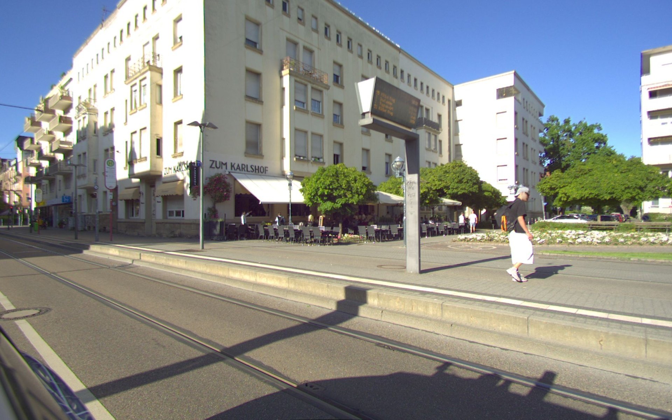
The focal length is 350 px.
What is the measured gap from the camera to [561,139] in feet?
218

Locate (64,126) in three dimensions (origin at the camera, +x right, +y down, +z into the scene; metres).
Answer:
(-31.88, -9.54, 41.87)

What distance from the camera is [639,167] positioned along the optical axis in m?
26.4

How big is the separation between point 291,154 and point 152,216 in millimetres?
11183

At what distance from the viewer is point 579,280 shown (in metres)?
6.46

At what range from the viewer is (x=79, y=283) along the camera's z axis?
26.4 feet

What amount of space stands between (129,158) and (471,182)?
27099 mm

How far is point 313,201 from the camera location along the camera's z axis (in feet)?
63.1

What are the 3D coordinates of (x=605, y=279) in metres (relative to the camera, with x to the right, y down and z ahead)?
(5.07, 1.27, 6.45)

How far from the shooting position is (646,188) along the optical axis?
25.9m

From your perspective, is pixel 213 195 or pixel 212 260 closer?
pixel 212 260

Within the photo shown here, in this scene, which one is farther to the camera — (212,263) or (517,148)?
(517,148)

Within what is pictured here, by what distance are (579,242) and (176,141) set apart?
22.6m

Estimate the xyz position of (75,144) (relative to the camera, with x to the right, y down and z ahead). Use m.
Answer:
(-27.77, -6.81, 37.96)

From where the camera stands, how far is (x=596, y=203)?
1103 inches

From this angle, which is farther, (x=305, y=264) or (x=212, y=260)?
(x=212, y=260)

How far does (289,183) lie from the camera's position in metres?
23.7

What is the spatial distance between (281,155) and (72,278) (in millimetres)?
16823

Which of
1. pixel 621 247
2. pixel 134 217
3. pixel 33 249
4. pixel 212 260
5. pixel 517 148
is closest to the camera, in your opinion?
pixel 212 260

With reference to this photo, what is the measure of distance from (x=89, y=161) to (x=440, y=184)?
32034mm

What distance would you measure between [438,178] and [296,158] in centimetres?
1370

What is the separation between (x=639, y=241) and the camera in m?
14.7

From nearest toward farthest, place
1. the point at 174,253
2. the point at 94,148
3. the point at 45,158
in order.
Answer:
the point at 174,253 → the point at 94,148 → the point at 45,158
